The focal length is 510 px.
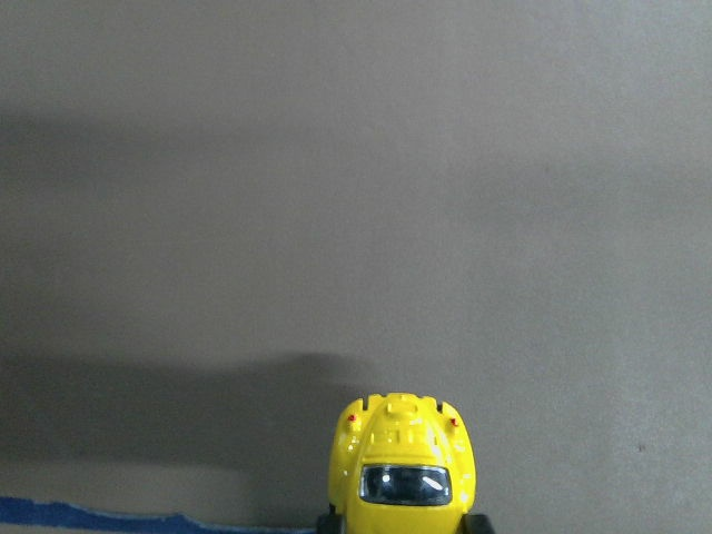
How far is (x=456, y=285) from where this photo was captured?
9.80 inches

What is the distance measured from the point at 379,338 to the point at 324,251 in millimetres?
49

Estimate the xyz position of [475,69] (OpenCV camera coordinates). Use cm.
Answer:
(6.1, -10.0, 26.4)

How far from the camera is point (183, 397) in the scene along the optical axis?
23.4 cm

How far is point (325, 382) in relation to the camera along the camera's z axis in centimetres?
23.9

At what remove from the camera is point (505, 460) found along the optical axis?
0.240 meters

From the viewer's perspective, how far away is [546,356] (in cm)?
24.7

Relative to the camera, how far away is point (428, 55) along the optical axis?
0.863 feet

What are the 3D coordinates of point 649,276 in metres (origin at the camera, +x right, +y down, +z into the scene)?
(0.145, 0.006, 0.256)

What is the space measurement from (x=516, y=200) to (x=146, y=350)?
19.1 centimetres

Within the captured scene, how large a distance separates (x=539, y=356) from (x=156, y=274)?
185 mm

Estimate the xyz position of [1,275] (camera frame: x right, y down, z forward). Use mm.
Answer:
(-163, 5, 235)

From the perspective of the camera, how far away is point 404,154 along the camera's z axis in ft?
0.838

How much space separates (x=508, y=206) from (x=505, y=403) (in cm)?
9.6

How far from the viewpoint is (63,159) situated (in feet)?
0.798

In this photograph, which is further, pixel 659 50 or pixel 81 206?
pixel 659 50

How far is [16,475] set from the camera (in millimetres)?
224

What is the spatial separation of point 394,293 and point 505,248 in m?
0.060

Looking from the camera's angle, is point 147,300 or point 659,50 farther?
point 659,50

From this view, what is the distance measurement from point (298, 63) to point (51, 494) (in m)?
0.229
